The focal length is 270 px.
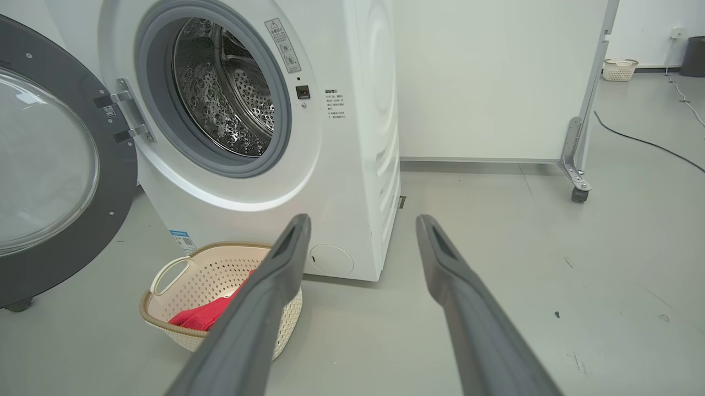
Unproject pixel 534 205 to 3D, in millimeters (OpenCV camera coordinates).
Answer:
(632, -34, 899)

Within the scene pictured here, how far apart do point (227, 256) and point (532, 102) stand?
3.543ft

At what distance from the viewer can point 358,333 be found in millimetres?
594

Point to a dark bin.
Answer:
(693,54)

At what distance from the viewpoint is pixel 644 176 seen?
95.3 centimetres

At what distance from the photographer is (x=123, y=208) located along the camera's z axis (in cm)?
57.1

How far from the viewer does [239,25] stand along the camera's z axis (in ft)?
1.41

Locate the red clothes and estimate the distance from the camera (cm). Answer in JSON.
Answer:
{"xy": [204, 317], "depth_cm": 53.3}

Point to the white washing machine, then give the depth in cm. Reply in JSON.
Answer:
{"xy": [353, 165], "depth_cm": 49.8}

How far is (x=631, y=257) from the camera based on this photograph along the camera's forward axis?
66.1cm

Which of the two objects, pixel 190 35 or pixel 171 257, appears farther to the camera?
pixel 171 257

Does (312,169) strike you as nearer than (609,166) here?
Yes

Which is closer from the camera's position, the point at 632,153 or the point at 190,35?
the point at 190,35

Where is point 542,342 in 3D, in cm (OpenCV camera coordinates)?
(38.8, 25.5, 52.0)

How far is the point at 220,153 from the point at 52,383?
0.66 m

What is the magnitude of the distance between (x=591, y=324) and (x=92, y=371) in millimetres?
1101

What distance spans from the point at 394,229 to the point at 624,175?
0.93 meters

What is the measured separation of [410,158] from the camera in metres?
1.14

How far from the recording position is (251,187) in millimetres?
618

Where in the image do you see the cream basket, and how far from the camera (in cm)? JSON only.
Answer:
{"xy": [210, 269], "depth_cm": 69.5}

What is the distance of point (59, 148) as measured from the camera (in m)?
0.46
